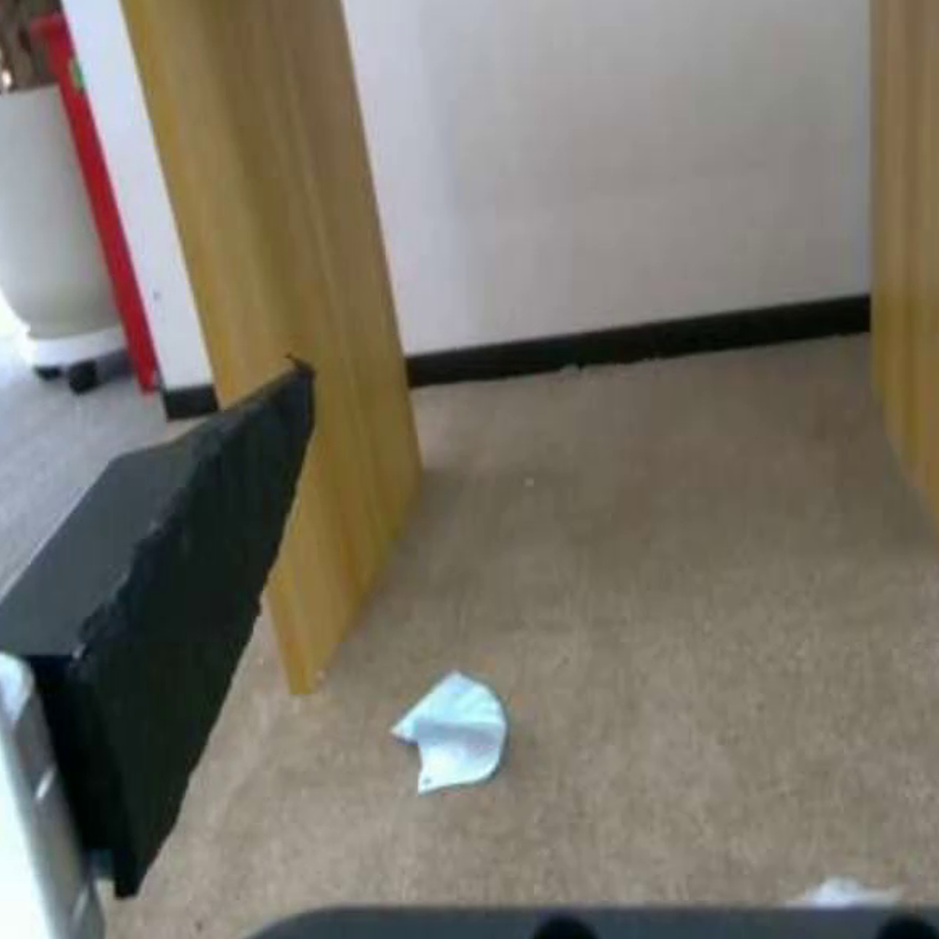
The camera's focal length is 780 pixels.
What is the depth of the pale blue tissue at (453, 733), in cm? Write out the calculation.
True size ~ 9.8 cm
Edges: (434, 686), (474, 783)
Apparent size = sqrt((474 - 434)**2 + (783 - 686)**2) = 105 px
Distance from the camera = focal length * true size / apparent size = 780 * 9.8 / 105 = 72.8 cm
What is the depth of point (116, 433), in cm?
149.2
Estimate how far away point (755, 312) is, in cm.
129.0
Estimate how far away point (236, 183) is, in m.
0.723
